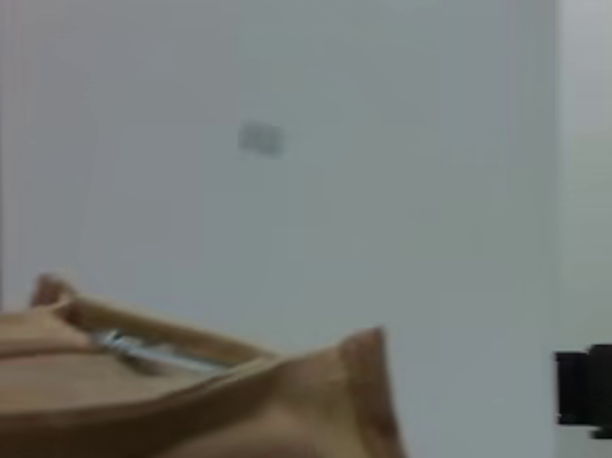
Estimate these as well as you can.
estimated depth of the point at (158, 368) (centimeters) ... 29.8
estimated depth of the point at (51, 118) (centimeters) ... 89.3
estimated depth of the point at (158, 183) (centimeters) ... 88.2
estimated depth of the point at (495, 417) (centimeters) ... 84.1
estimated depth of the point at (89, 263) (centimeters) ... 89.5
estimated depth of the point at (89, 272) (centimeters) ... 89.5
